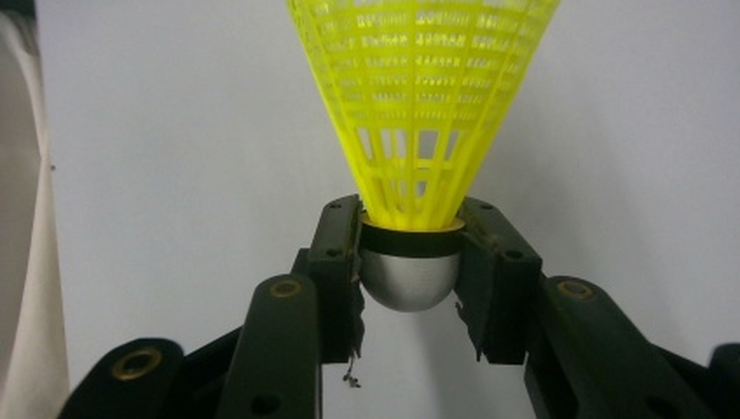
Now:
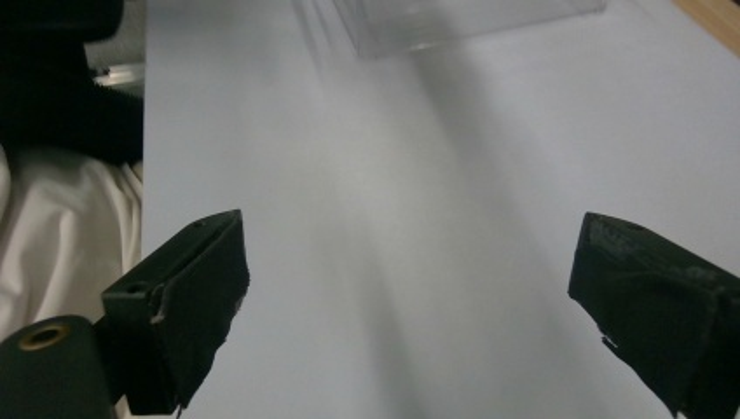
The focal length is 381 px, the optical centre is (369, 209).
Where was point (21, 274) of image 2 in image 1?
out of view
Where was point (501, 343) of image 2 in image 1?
hidden
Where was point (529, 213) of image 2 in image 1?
[578, 87]
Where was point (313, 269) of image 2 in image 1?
[270, 163]
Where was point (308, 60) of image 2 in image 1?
out of view
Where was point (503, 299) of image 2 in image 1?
[523, 208]
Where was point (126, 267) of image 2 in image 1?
[46, 156]
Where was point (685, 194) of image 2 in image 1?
out of view
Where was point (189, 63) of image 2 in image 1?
out of view
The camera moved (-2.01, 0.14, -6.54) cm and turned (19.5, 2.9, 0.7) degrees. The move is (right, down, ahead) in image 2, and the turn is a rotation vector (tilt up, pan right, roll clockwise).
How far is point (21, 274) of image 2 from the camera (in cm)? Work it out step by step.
In image 1: out of view, so can't triangulate
Estimated depth ~ 21.3 cm
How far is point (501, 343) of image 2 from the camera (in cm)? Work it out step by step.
In image 1: hidden, so can't triangulate
Estimated depth ~ 21.3 cm
